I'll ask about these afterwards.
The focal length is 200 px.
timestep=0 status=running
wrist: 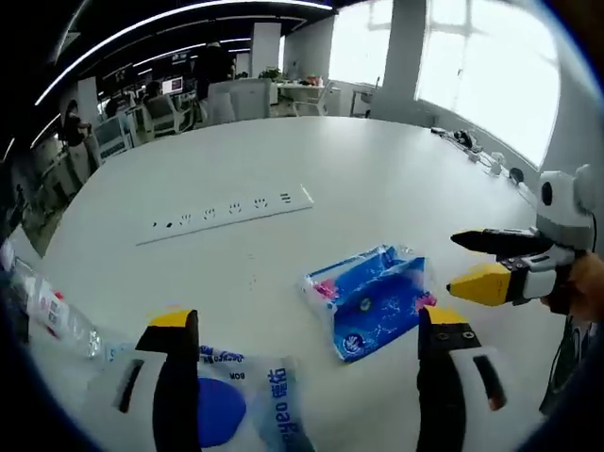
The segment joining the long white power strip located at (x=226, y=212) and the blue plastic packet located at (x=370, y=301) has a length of two hundred thirty-nine millimetres.
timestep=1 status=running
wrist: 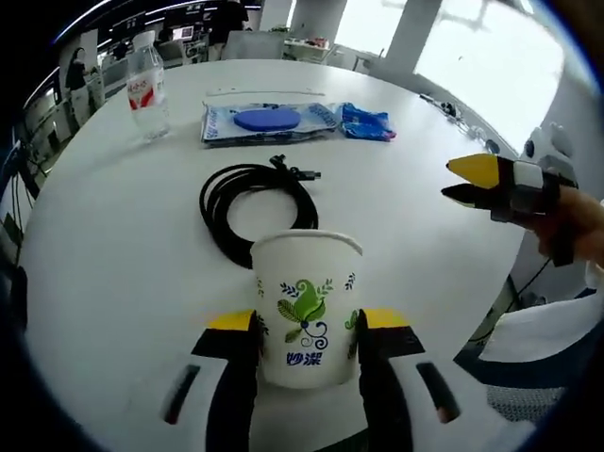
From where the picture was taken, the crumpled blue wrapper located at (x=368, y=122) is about three hundred forty-seven millimetres away.
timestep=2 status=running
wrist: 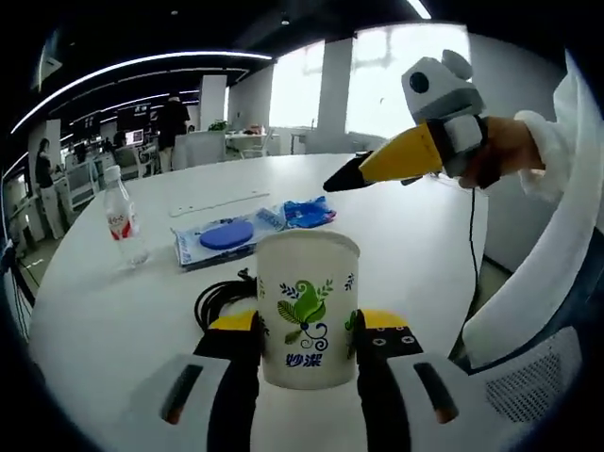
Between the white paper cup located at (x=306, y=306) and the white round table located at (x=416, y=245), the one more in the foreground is the white paper cup.
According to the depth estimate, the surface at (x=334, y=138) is two thousand eight hundred seventy-four millimetres from the camera.
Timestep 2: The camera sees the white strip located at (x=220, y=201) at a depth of five hundred twelve millimetres.
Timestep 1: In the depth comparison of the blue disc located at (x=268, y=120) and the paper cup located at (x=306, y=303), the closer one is the paper cup.
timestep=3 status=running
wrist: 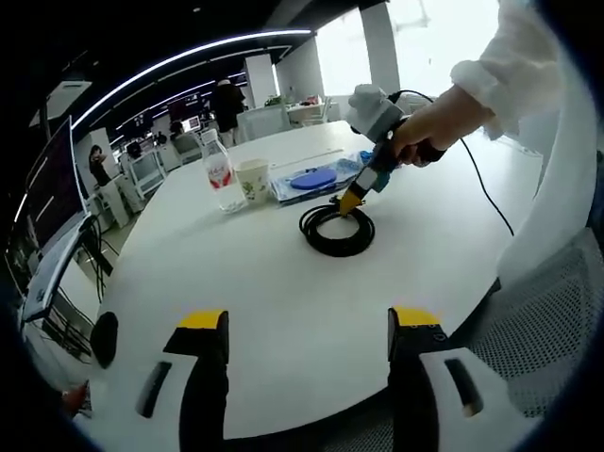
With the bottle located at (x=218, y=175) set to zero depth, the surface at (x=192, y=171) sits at four hundred fifty millimetres.
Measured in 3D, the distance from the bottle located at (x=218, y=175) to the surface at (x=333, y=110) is three thousand six hundred twenty-nine millimetres.
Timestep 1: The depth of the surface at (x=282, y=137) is two hundred fifty-six millimetres.
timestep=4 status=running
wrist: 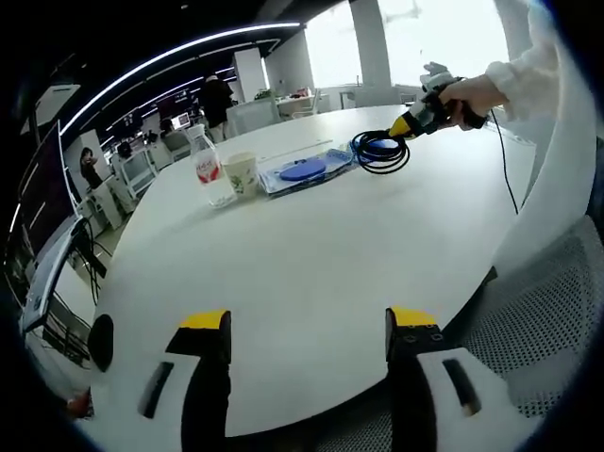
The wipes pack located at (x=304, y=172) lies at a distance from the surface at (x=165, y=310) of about three hundred sixty-four millimetres.
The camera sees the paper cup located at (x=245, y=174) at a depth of three hundred sixty-three millimetres.
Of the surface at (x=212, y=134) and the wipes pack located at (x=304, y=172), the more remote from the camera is the surface at (x=212, y=134).
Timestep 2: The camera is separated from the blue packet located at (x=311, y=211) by four hundred sixty-seven millimetres.
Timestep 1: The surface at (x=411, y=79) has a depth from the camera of one thousand eight hundred sixty-eight millimetres.
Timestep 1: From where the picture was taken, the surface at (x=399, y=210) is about two hundred thirty-one millimetres away.
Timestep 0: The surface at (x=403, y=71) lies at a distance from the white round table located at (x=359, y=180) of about two thousand six hundred forty-nine millimetres.
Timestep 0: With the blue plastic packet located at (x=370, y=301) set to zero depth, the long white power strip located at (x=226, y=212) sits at one hundred seven millimetres.
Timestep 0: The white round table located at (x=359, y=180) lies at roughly three hundred ninety millimetres from the camera.
